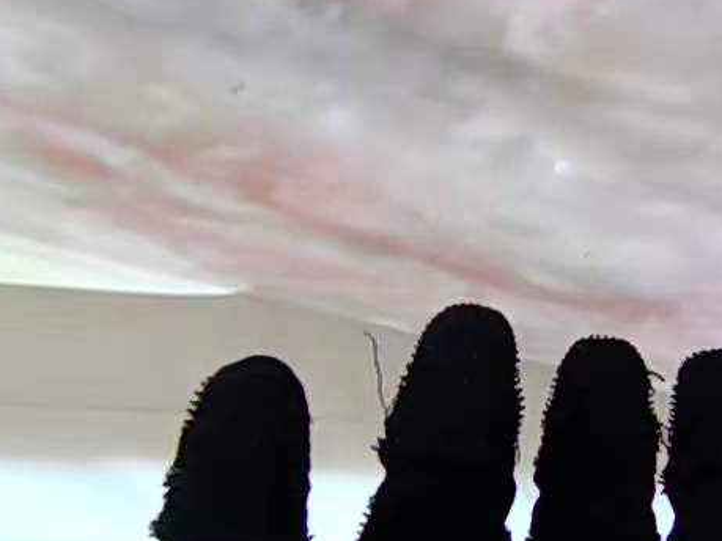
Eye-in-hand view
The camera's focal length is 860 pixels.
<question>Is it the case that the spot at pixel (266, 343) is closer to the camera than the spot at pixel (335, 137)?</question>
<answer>No.</answer>
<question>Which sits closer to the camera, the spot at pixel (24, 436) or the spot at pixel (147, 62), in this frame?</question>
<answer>The spot at pixel (147, 62).</answer>
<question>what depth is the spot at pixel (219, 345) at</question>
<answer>0.465 metres.</answer>
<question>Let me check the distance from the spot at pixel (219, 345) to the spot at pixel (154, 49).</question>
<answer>0.244 metres.</answer>
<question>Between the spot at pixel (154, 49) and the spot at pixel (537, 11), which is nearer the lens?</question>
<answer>The spot at pixel (537, 11).</answer>
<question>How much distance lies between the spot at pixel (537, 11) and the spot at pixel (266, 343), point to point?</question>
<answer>0.316 metres.</answer>
